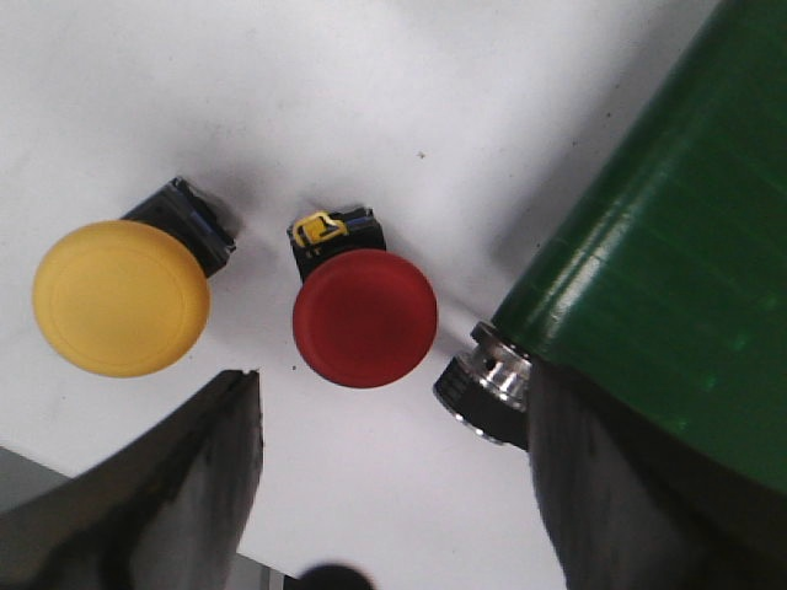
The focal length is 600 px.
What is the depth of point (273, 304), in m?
0.23
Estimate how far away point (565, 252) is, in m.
0.17
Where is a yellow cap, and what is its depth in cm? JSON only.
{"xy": [121, 295], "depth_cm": 14.0}
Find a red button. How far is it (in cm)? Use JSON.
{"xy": [364, 314], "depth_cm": 15.8}
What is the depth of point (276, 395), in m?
0.24
